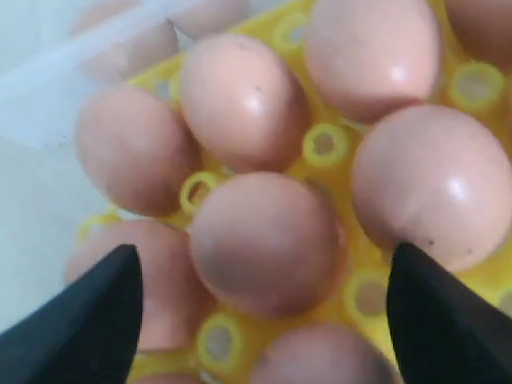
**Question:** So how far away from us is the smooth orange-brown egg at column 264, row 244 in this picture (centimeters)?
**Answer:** 13

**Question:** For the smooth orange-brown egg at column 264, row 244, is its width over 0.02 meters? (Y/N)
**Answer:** Y

